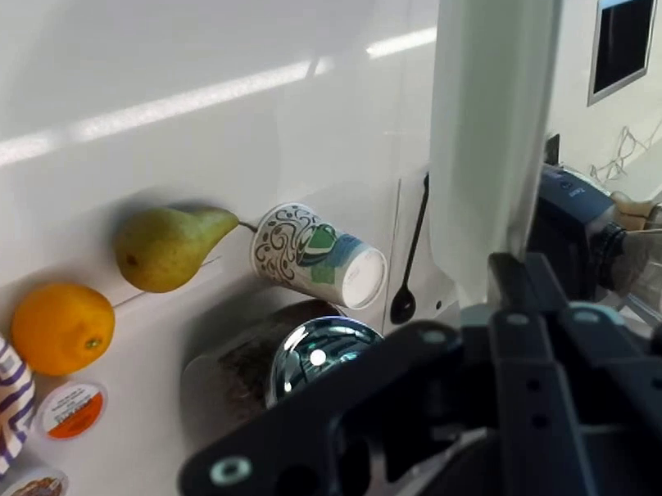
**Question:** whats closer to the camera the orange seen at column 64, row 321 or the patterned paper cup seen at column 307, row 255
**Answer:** The orange.

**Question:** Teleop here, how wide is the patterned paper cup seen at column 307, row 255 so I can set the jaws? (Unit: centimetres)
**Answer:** 6.8 centimetres.

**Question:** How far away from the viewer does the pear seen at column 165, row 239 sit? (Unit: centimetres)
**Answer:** 46.0 centimetres.

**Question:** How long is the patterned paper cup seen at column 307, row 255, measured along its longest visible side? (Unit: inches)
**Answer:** 5.3 inches.

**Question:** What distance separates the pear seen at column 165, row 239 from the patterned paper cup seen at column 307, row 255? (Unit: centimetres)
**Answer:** 13.6 centimetres.

